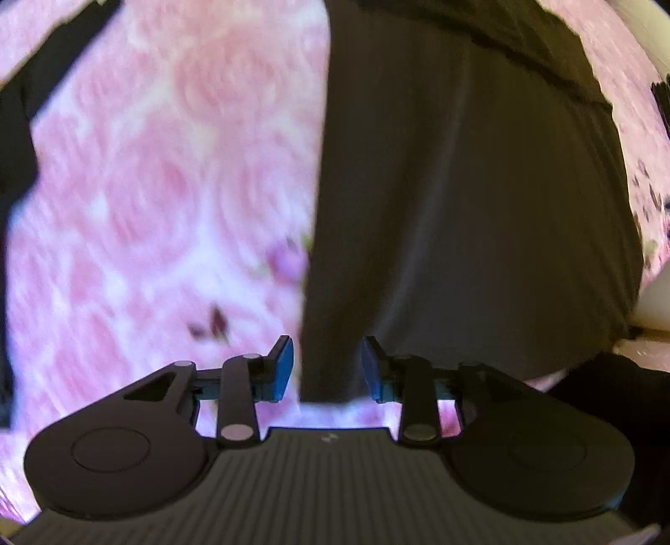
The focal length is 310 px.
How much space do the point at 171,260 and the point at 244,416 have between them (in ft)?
0.69

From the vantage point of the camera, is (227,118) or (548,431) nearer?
(548,431)

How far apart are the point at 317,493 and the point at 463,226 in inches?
10.82

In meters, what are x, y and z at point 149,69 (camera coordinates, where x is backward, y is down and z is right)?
(-0.248, -0.234, -0.206)

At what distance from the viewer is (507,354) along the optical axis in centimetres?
27.4

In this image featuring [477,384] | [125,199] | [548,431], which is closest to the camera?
[548,431]

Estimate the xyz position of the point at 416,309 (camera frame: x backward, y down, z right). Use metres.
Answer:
(-0.262, 0.028, 0.073)

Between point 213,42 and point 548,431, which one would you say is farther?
point 213,42

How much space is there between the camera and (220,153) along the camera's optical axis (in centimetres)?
25.5

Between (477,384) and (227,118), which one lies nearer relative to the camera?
(477,384)

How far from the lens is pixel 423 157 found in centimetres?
27.3

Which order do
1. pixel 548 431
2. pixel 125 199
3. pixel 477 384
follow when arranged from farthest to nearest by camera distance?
1. pixel 125 199
2. pixel 477 384
3. pixel 548 431

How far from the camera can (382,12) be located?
0.29 metres

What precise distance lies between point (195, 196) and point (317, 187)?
10.7 cm

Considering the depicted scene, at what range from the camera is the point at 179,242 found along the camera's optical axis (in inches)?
9.59

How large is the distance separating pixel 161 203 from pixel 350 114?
0.19 meters

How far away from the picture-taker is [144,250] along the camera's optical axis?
238 millimetres

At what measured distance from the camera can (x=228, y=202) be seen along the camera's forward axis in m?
0.25

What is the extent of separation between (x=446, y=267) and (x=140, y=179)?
0.30 m

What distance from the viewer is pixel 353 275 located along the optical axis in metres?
0.26

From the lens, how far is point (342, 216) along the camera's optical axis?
0.26 m

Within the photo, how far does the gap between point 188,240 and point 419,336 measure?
216 mm

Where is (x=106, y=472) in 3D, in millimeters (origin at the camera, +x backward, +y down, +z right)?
(-42, 41, -47)
